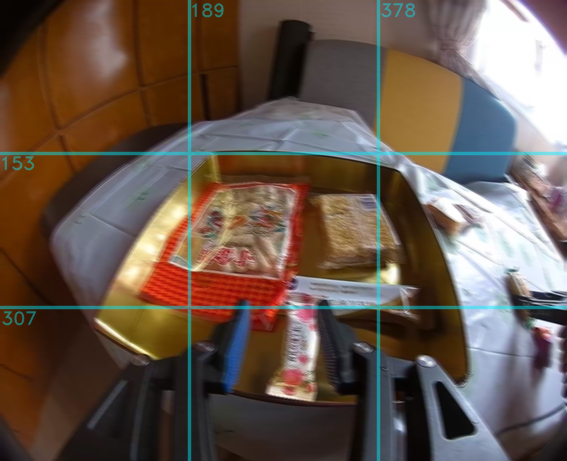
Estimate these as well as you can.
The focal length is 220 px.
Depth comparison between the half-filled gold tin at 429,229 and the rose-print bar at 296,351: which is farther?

half-filled gold tin

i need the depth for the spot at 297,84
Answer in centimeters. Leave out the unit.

87.4

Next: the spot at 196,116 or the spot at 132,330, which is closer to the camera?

spot at 132,330

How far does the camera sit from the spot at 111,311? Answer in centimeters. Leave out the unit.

12.8

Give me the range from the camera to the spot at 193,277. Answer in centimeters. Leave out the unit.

19.3

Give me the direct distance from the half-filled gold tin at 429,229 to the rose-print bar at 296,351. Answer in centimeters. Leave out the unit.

17.0

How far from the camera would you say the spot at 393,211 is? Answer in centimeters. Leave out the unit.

26.4

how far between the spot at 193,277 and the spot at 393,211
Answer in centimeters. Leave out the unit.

25.7

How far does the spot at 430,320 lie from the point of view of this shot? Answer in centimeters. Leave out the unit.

14.6

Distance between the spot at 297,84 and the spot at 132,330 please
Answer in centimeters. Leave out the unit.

116.8

